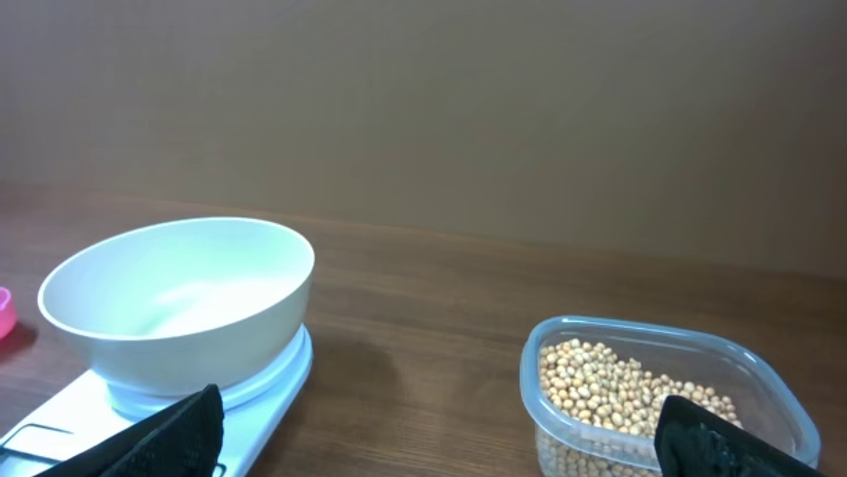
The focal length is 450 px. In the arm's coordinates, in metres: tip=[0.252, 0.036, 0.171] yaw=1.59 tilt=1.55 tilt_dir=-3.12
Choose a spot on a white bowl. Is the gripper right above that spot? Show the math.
White bowl: at (174, 301)
Where the gripper would land: below the picture
Gap right in the picture: about -0.212 m
Gap up in the picture: about 0.240 m
Picture right, in the arm's axes = (cos(yaw), sin(yaw)) = (cos(1.59), sin(1.59)) = (-0.019, 1.000)
Picture up, in the arm's axes = (-sin(yaw), cos(yaw)) = (-1.000, -0.019)
Move = gap right * picture right + gap up * picture up = -0.212 * (-0.019, 1.000) + 0.240 * (-1.000, -0.019) = (-0.236, -0.217) m
Goal = tip + move = (0.252, 0.036) + (-0.236, -0.217) = (0.016, -0.181) m
Distance to move = sqrt((-0.236)^2 + (-0.217)^2) = 0.321 m
Lined up (within 0.02 m)? 0.321 >= 0.02, so no
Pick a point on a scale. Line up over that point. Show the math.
Scale: at (94, 409)
Where the gripper would land: below the picture
Gap right in the picture: about -0.220 m
Gap up in the picture: about 0.147 m
Picture right, in the arm's axes = (cos(yaw), sin(yaw)) = (cos(1.59), sin(1.59)) = (-0.019, 1.000)
Picture up, in the arm's axes = (-sin(yaw), cos(yaw)) = (-1.000, -0.019)
Move = gap right * picture right + gap up * picture up = -0.220 * (-0.019, 1.000) + 0.147 * (-1.000, -0.019) = (-0.143, -0.223) m
Goal = tip + move = (0.252, 0.036) + (-0.143, -0.223) = (0.109, -0.187) m
Distance to move = sqrt((-0.143)^2 + (-0.223)^2) = 0.265 m
Lined up before the move (within 0.02 m)? 0.265 >= 0.02, so no
